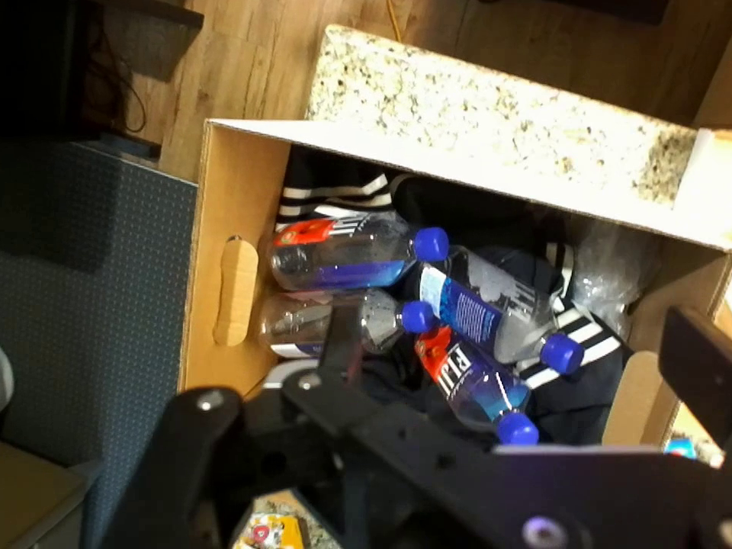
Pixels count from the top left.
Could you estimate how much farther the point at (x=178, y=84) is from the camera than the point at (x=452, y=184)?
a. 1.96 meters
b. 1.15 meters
b
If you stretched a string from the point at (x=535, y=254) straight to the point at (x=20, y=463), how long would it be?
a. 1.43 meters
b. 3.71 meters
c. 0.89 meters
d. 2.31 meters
d
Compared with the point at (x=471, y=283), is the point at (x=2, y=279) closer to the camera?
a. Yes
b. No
b
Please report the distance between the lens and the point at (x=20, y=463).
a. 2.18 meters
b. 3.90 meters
a
